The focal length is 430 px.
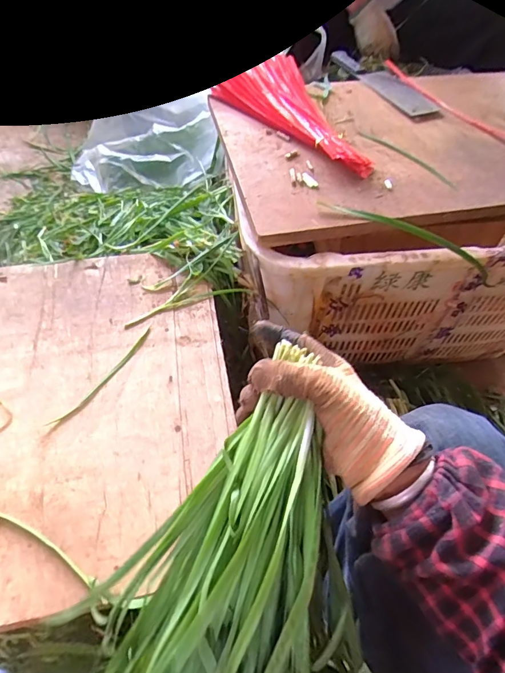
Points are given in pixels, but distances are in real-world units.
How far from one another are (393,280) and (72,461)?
475 millimetres

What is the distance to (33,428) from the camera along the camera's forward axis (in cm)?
50.0

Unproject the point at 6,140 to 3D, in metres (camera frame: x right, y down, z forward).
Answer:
(-0.727, -0.578, 1.280)

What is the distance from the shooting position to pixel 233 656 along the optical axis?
28.3 cm

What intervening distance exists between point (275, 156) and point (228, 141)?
7.9cm

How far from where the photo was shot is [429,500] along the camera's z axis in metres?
0.291

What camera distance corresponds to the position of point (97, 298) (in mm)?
618

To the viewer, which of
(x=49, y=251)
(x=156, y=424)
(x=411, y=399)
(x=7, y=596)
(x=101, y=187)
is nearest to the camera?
(x=7, y=596)

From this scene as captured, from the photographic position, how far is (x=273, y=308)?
25.32 inches

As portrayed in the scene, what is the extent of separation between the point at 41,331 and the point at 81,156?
0.802 meters

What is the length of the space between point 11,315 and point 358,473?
1.667ft

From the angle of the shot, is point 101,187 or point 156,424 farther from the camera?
point 101,187

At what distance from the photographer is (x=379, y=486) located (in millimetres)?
307

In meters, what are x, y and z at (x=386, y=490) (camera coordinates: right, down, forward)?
(0.097, 0.112, 0.314)

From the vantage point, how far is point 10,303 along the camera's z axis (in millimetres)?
603

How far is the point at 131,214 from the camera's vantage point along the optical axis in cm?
80.9

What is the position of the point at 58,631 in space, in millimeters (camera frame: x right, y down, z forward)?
(-243, 370, 542)

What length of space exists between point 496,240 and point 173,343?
60.9cm

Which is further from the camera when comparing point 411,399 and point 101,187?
point 101,187

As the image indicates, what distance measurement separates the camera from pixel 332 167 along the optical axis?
621mm

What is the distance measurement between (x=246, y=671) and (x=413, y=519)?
0.507ft

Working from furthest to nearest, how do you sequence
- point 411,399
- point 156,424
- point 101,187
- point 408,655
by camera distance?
point 101,187
point 411,399
point 156,424
point 408,655

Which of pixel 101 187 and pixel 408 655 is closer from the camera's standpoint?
pixel 408 655
